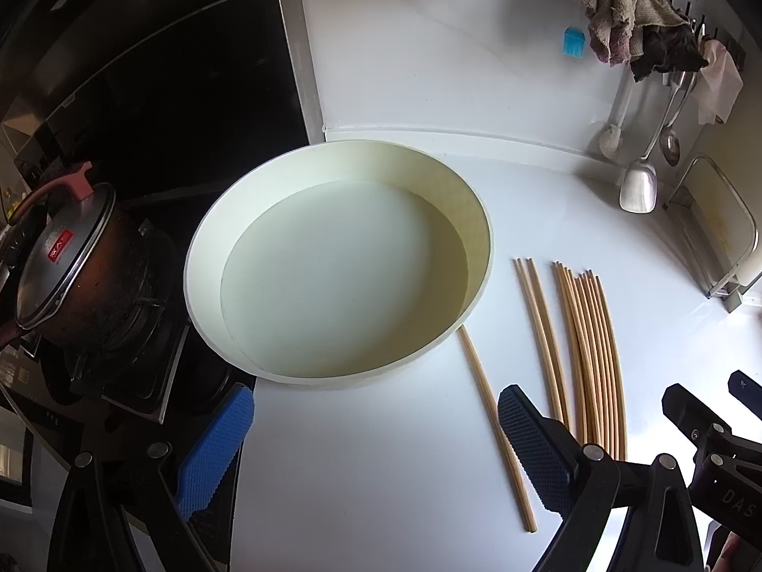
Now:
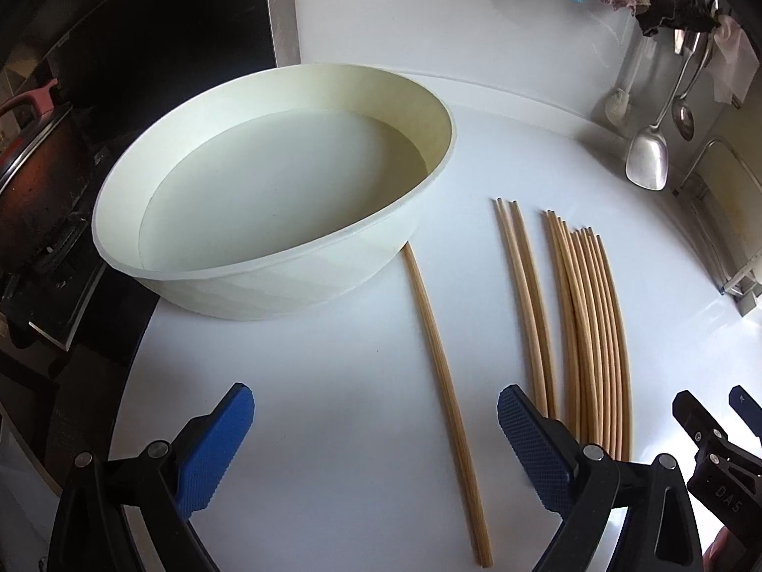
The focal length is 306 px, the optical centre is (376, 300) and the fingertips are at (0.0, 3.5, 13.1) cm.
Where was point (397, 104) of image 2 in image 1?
[430, 182]
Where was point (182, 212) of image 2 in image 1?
[263, 293]
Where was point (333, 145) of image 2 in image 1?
[380, 223]
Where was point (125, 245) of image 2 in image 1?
[216, 328]
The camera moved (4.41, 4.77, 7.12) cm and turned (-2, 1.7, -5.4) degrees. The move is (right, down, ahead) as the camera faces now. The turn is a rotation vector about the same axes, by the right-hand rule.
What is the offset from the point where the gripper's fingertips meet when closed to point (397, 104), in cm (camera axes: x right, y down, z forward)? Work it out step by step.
Match in image 1: (430, 182)
Lens distortion: too large to triangulate
Estimated depth ≈ 24.8 cm
Right of the camera ≈ 2.1 cm
Down from the camera ≈ -18.6 cm
Offset = (right, down, depth) − fingertips = (2.1, -18.6, 24.8) − (0.0, 3.5, 13.1) = (2.1, -22.1, 11.7) cm
If I closed now, would that point be between the fingertips? no
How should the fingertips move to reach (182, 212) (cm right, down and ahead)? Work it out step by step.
Match in image 1: (263, 293)
Lens distortion: too large to triangulate
Estimated depth ≈ 21.2 cm
Right of the camera ≈ -16.2 cm
Down from the camera ≈ -7.4 cm
Offset = (right, down, depth) − fingertips = (-16.2, -7.4, 21.2) − (0.0, 3.5, 13.1) = (-16.2, -10.9, 8.1) cm
If I closed now, would that point be between the fingertips? no
